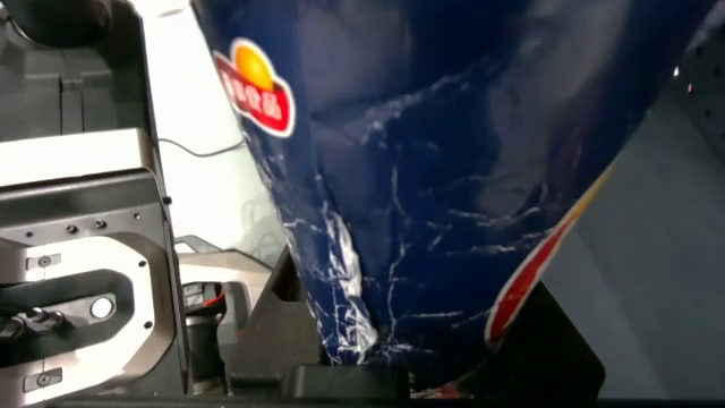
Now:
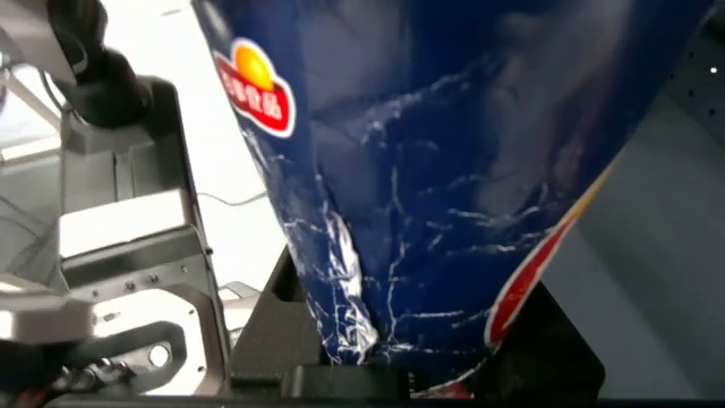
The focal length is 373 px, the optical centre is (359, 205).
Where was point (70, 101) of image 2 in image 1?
[8, 8]
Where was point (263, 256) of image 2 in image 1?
[225, 214]
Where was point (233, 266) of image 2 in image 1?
[194, 220]
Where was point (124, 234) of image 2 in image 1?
[67, 170]
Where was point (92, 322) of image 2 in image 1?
[24, 267]
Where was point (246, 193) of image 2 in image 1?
[215, 145]
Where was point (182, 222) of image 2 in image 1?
[139, 165]
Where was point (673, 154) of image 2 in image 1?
[665, 152]
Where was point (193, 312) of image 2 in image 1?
[144, 264]
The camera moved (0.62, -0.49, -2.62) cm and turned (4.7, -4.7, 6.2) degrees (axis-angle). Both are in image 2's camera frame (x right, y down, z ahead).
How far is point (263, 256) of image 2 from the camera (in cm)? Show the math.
Match in image 1: (225, 214)
Lens distortion: small
Corrected for the turn = (225, 214) rotated by (-4.7, 4.7, -6.2) degrees = (261, 257)
Shift in x = 261 − 263 = -2 px, too small to triangulate
Depth ≈ 120.5 cm
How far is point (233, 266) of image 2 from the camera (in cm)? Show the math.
Match in image 1: (194, 220)
Lens distortion: small
Corrected for the turn = (194, 220) rotated by (-4.7, 4.7, -6.2) degrees = (232, 266)
Shift in x = 232 − 233 = -1 px, too small to triangulate
Depth ≈ 120.4 cm
